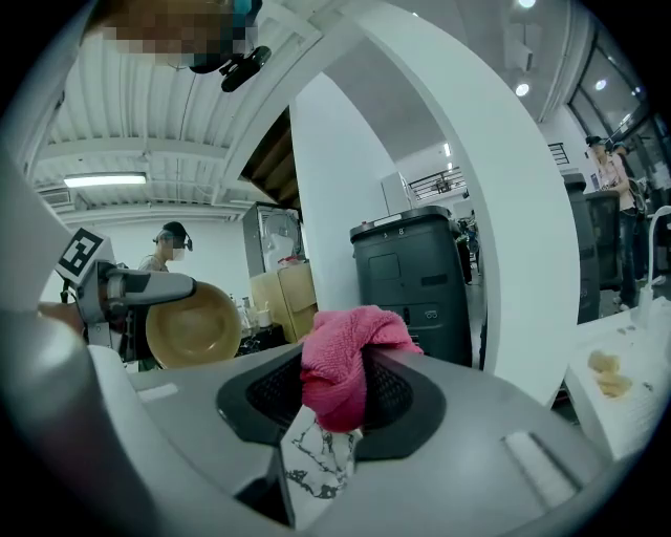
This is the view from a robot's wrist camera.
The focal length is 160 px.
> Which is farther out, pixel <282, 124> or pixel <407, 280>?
pixel <282, 124>
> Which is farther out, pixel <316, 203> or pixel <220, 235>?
pixel <220, 235>
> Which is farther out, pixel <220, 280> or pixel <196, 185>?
pixel <220, 280>
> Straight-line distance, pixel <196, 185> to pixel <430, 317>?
about 3.47 m
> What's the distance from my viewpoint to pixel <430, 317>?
about 0.64 m
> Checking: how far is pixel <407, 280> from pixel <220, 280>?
about 3.28 m
